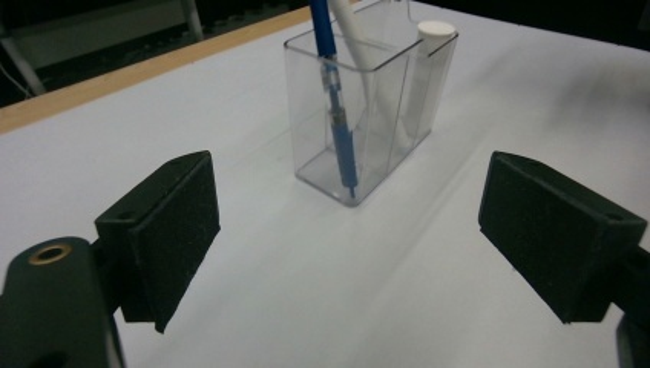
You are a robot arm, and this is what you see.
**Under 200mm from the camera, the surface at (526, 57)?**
no

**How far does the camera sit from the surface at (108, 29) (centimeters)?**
145.9

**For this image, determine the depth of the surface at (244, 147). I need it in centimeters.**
28.8

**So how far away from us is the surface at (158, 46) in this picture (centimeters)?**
199.6

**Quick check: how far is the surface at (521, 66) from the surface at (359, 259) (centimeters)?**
34.4

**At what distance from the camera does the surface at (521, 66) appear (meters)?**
0.398

